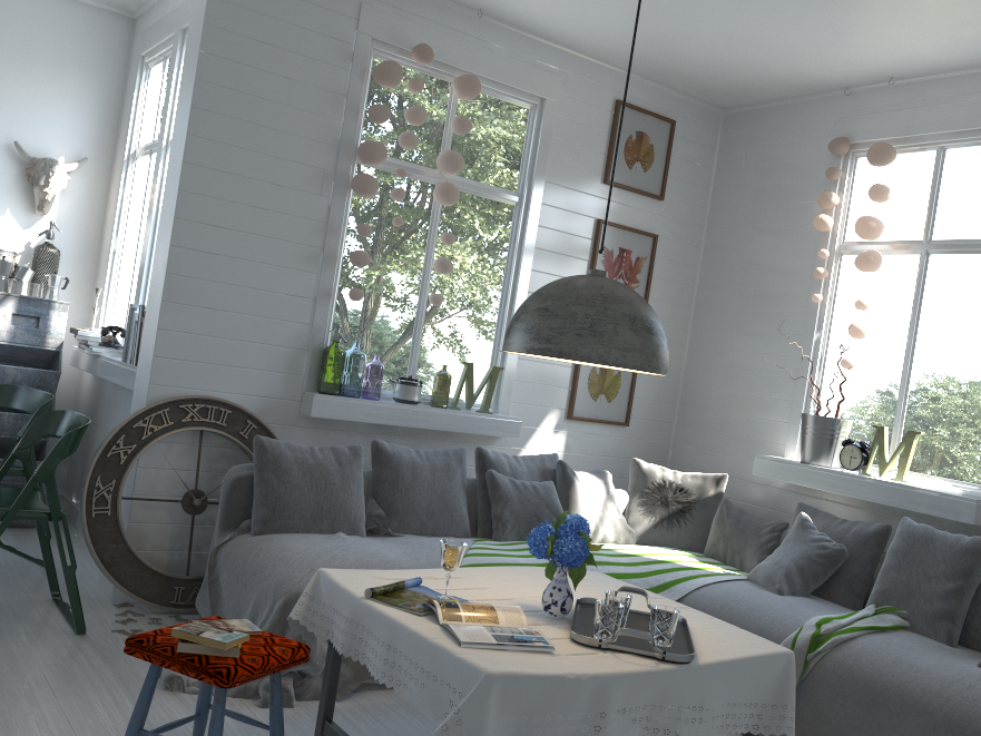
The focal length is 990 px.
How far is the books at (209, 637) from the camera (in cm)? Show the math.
Edge pixels: (175, 626), (243, 642)
True size ≈ 21.2 cm
Size in the image = √((243 − 175)² + (642 − 626)²) = 70 px
Distance from the camera = focal length × true size ÷ size in the image = 990 × 21.2 ÷ 70 = 299.8 cm
